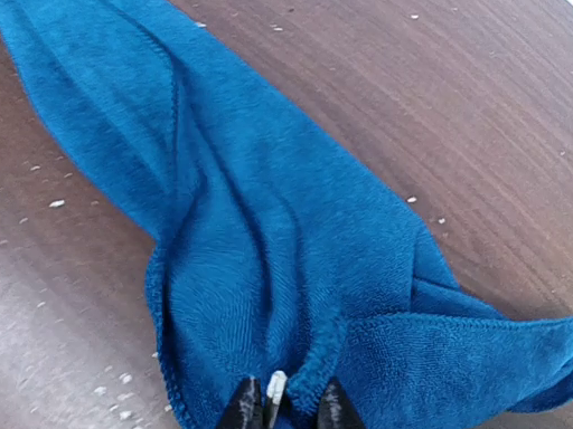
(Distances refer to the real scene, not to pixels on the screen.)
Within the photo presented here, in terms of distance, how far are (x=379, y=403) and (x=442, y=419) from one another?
3.6cm

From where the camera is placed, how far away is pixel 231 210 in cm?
16.6

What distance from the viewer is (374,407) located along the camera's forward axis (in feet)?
0.47

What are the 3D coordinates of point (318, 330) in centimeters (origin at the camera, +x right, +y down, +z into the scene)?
(1.3, 4.8, 15.2)

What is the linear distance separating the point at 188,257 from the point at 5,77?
15.7cm

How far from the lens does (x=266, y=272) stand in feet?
0.52

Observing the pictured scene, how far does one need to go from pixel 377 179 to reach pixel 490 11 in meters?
0.24

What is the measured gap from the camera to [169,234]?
0.16 meters

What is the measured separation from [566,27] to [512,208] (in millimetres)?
295

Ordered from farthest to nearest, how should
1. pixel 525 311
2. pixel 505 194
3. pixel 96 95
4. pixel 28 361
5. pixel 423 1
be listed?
1. pixel 423 1
2. pixel 505 194
3. pixel 525 311
4. pixel 96 95
5. pixel 28 361

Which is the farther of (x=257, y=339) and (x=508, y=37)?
(x=508, y=37)

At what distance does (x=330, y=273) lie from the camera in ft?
0.54

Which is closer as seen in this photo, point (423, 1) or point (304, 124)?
point (304, 124)

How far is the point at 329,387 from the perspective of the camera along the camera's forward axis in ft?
0.28

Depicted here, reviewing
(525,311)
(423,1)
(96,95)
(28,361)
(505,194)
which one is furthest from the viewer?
(423,1)

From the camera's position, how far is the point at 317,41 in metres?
0.22

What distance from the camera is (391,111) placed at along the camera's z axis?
0.21m

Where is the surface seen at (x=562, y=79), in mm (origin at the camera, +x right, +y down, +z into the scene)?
(261, -122, 276)

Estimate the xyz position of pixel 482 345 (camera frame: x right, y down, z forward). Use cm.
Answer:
(9.2, 6.3, 15.5)

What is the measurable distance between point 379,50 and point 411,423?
216 mm

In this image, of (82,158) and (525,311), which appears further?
(525,311)

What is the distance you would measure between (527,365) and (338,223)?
0.408 ft

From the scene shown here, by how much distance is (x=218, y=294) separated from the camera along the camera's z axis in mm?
150
